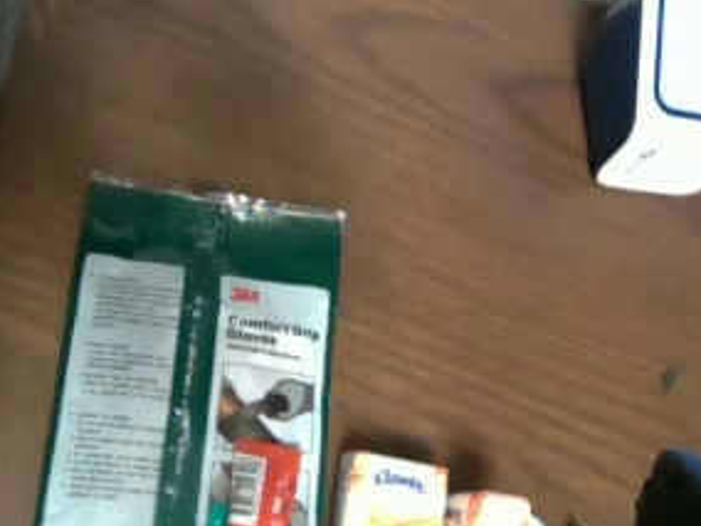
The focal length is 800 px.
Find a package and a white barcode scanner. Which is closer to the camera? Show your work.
Package: at (206, 272), depth ≈ 42.3 cm
White barcode scanner: at (672, 58), depth ≈ 48.9 cm
Comparison: 42.3 < 48.9
Answer: package
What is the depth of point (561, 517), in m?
0.442
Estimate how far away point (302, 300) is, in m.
0.432
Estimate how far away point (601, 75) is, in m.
0.536
